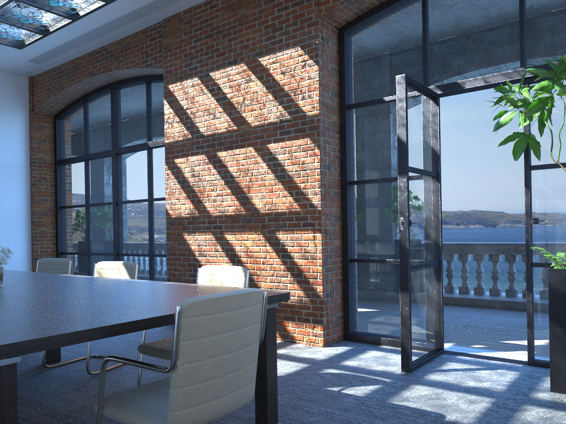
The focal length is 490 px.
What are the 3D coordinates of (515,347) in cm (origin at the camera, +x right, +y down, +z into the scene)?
(229, 114, 482)

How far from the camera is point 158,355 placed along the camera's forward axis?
3.31m

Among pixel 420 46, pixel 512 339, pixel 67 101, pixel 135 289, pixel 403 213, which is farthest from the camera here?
pixel 67 101

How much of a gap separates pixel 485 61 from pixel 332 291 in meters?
2.63

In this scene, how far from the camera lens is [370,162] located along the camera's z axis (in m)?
5.14

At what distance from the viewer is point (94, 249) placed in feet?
27.3

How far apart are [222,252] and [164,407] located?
3.67 m

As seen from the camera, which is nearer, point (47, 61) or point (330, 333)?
point (330, 333)

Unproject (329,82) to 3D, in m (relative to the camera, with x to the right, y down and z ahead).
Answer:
(0.49, -1.56, 5.12)

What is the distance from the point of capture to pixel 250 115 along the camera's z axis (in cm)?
552

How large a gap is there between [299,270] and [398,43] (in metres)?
2.52

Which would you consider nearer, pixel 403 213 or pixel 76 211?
pixel 403 213

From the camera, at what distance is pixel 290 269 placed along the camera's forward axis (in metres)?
5.20

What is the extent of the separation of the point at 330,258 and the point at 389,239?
64 centimetres

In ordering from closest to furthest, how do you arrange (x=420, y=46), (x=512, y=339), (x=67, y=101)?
1. (x=420, y=46)
2. (x=512, y=339)
3. (x=67, y=101)

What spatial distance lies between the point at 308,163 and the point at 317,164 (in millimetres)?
111

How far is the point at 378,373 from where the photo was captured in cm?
403

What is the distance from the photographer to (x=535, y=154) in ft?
13.1

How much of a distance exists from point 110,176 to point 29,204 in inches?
72.6

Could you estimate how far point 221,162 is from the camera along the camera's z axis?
580 cm

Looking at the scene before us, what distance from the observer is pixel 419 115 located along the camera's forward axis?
434 cm

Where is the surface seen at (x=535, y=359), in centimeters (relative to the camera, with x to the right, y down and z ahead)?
(217, 110, 421)

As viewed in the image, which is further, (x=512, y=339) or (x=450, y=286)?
(x=450, y=286)
